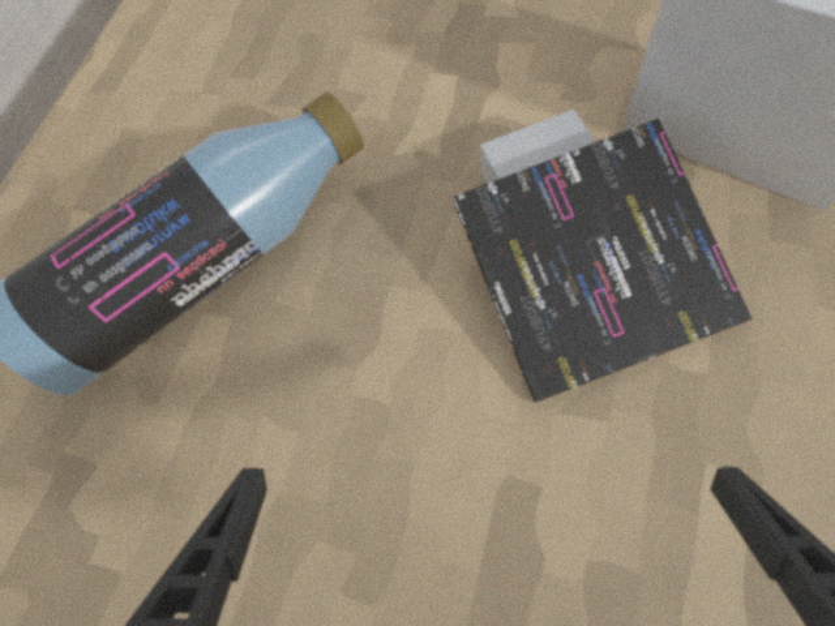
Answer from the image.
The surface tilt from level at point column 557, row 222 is 17°.
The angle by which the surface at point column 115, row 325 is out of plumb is 19°.
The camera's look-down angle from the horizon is 66°.
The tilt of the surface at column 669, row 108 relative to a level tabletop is 90°.
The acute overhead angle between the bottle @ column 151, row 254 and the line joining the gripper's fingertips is 39°.
